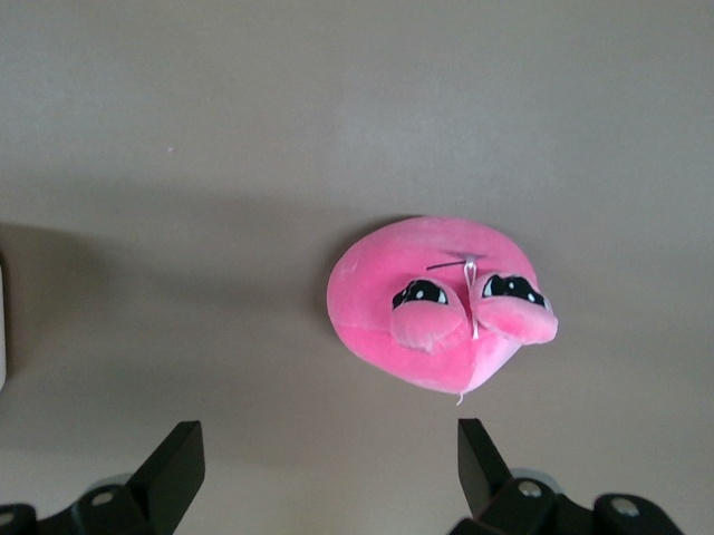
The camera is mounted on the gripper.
Give the depth of the pink toy relative to the camera. Answer in mm.
Answer:
The depth is 283 mm.
the pink toy how wide
Answer in mm.
Answer:
Somewhere near 168 mm.
